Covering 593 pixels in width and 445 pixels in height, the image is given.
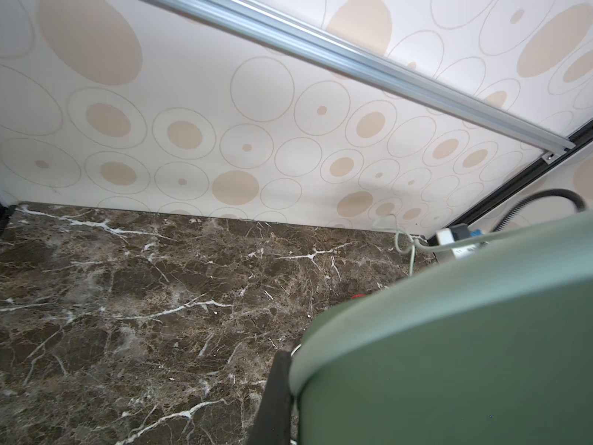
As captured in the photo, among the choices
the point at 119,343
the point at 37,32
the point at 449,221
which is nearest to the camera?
the point at 37,32

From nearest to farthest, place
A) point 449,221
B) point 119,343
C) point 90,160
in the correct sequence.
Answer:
point 119,343 → point 90,160 → point 449,221

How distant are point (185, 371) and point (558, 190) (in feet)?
3.094

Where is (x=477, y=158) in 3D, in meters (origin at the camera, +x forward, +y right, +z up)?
(0.635, 0.463, 0.152)

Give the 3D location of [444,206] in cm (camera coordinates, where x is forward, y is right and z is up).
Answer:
(79.5, 47.3, 4.7)

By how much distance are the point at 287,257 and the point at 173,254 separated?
0.857ft

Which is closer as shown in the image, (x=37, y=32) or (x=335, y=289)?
(x=37, y=32)

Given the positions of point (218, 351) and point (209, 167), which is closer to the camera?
point (218, 351)

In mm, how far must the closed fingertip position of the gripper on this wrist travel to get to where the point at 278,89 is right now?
407

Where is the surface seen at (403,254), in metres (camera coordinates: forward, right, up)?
(0.815, 0.351, -0.100)

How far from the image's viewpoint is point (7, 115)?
0.367 meters

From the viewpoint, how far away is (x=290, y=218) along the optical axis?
697 mm

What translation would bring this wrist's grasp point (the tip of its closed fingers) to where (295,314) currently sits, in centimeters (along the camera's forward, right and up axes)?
(47.0, -0.1, -14.4)

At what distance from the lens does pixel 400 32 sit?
1.211 ft

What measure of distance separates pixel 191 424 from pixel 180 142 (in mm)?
442

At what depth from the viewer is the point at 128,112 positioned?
0.396 m

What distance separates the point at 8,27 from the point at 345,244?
28.19 inches

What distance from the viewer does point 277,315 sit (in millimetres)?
546

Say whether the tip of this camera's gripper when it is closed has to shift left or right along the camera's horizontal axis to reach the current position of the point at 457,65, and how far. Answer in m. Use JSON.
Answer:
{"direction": "right", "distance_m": 0.276}

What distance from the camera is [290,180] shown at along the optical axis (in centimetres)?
58.6

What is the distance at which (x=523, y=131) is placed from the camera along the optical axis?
1.759 feet

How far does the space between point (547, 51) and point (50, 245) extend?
3.090 feet

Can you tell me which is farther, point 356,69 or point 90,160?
point 90,160

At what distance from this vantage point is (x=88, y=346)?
401 millimetres

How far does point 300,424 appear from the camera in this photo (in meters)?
0.074

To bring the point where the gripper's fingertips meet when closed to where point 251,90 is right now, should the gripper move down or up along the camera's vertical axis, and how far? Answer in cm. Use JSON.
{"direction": "up", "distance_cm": 25.0}

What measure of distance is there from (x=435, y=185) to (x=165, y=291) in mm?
713
